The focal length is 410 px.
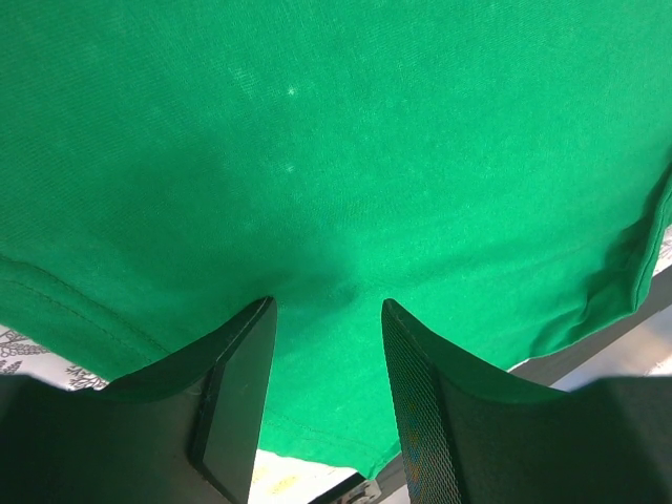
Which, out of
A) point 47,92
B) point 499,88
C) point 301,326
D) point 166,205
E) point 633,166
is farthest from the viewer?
point 633,166

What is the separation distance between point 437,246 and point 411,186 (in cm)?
3.9

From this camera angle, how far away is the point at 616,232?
24.8cm

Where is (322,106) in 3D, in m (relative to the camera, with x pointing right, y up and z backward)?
(-0.001, 0.042, -0.116)

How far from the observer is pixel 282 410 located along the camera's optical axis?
0.664ft

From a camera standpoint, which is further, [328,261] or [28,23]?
[328,261]

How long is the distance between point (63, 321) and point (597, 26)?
0.196 metres

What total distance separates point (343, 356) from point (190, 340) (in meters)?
0.077

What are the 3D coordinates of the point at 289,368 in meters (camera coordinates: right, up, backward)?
(-0.017, -0.049, -0.181)

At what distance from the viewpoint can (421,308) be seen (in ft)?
0.669

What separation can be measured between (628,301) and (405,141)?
241 mm

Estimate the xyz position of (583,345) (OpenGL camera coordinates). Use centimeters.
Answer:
(25.5, -9.0, -40.6)

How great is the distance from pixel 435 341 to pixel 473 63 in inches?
3.52

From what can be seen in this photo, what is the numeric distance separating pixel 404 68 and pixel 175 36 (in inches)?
2.51

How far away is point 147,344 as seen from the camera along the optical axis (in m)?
0.135

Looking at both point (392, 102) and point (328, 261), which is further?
point (328, 261)

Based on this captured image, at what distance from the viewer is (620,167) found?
0.202 meters

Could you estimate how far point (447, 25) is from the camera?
0.117 metres

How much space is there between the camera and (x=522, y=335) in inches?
11.06

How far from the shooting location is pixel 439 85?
0.424 feet

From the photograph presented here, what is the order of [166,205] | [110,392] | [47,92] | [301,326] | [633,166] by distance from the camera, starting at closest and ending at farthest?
[110,392] < [47,92] < [166,205] < [301,326] < [633,166]

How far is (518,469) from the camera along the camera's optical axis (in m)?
0.048

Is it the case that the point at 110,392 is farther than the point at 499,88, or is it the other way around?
the point at 499,88
